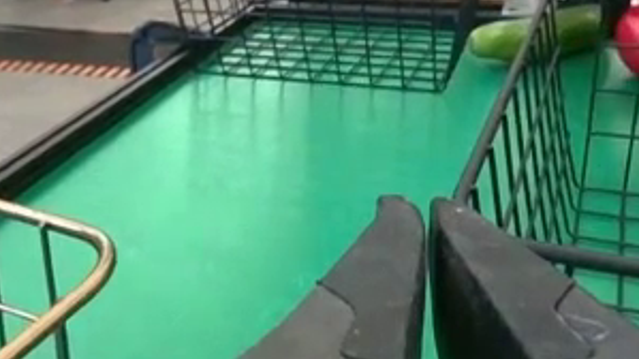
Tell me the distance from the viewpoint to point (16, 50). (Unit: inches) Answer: 140.4 inches.
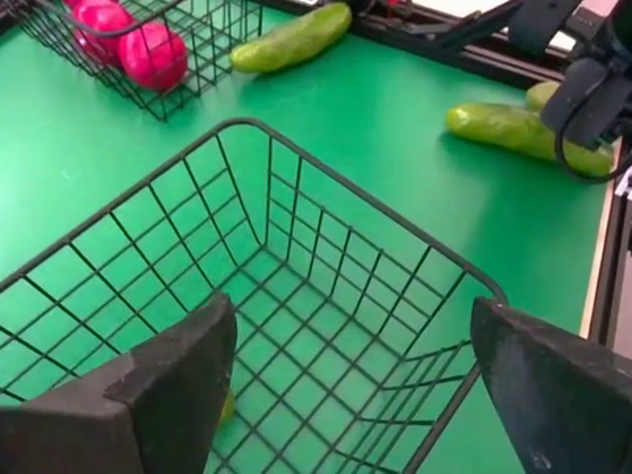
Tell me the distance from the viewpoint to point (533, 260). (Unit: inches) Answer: 15.3 inches.
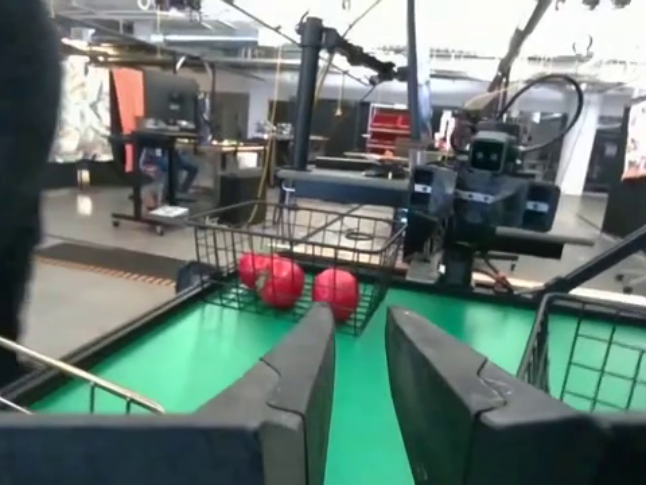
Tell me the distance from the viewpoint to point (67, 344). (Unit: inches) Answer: 87.7 inches.
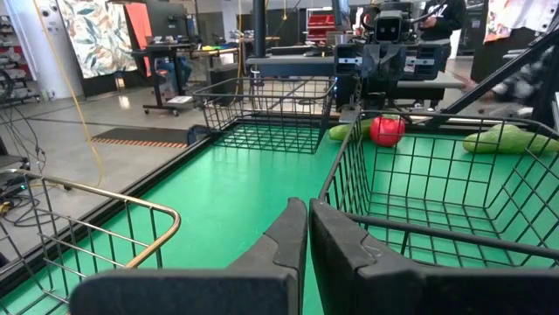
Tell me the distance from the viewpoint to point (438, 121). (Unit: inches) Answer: 27.1 inches.
